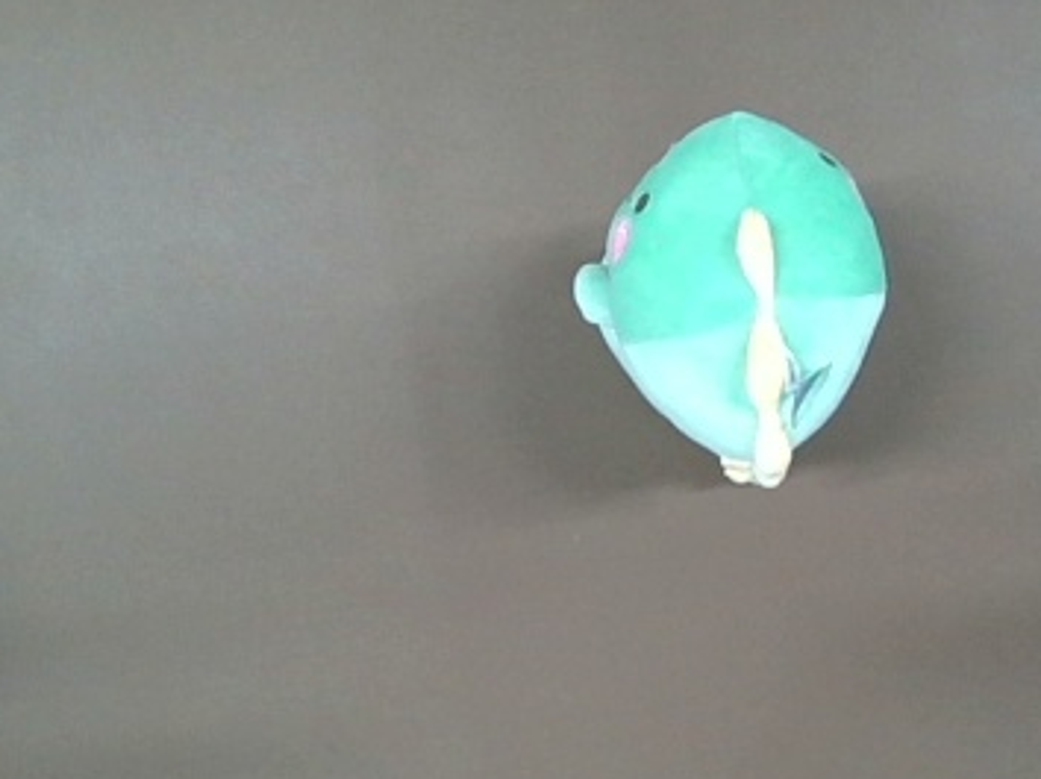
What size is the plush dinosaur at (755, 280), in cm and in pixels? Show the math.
Actual size: about 11.0 cm
Edges: (648, 397), (852, 177)
Size in pixels = sqrt((852 - 648)^2 + (397 - 177)^2) = 300 px
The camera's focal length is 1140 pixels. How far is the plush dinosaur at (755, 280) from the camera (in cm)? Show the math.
Depth = focal length * actual size / size in pixels = 1140 * 11.0 / 300 = 41.8 cm
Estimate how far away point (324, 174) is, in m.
0.563
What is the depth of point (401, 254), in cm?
56.8
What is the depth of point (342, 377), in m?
0.577
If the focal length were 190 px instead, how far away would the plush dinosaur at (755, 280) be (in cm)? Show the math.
Depth = focal length * actual size / size in pixels = 190 * 11.0 / 300 = 7.0 cm
